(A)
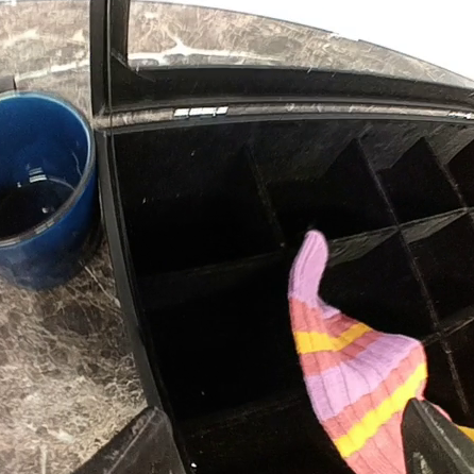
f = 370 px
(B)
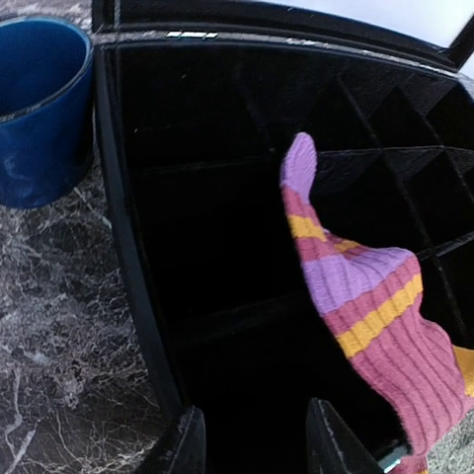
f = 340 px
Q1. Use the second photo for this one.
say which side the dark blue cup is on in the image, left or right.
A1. left

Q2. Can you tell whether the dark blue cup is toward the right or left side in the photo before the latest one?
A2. left

